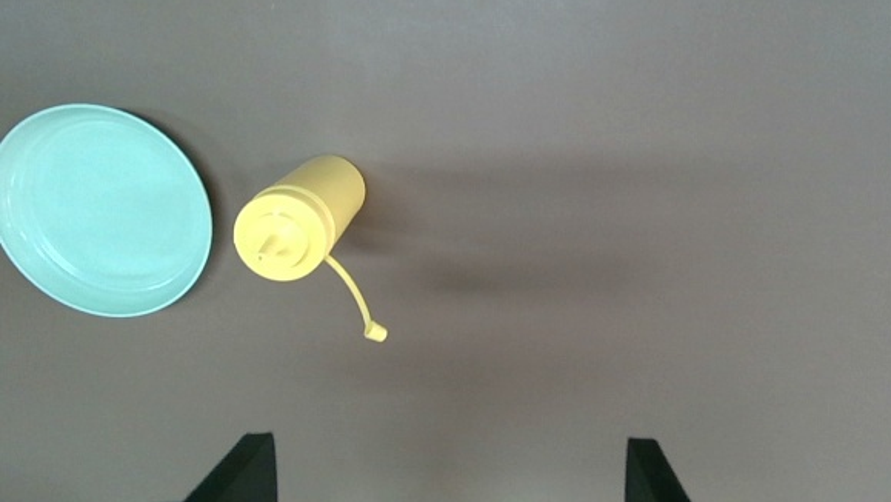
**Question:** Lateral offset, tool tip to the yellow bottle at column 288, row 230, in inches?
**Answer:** My estimate is 4.8 inches to the left.

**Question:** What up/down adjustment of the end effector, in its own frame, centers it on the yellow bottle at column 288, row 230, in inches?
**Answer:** Move the gripper 1.4 inches up.

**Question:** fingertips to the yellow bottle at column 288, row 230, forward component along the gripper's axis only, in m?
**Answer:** Around 0.230 meters forward.

